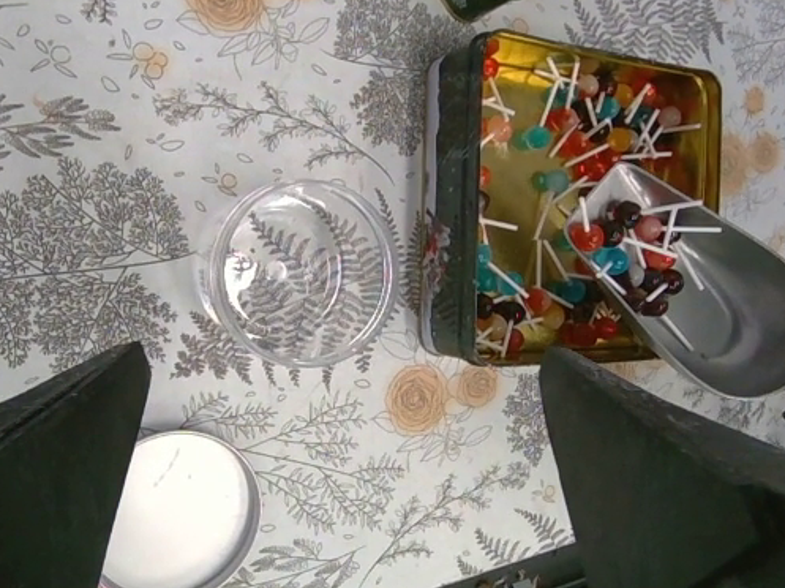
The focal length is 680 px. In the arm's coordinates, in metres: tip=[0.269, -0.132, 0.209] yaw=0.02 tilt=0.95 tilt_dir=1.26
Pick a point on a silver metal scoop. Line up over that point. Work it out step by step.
Silver metal scoop: pixel (741, 313)
Going straight down, the gripper lands at: (175, 316)
Error right in the picture ~ 0.283 m
Error up in the picture ~ 0.001 m
Picture right, in the arm's axes = (cos(yaw), sin(yaw)) = (cos(0.02), sin(0.02)) = (1.000, 0.020)
Picture up, in the arm's axes = (-sin(yaw), cos(yaw)) = (-0.020, 1.000)
Move = error right * picture right + error up * picture up = 0.283 * (1.000, 0.020) + 0.001 * (-0.020, 1.000) = (0.283, 0.007) m
New position = tip + move = (0.269, -0.132) + (0.283, 0.007) = (0.552, -0.125) m
Distance to move = sqrt(0.283**2 + 0.007**2) = 0.283 m
Lined up already (within 0.02 m)? 0.283 >= 0.02, so no
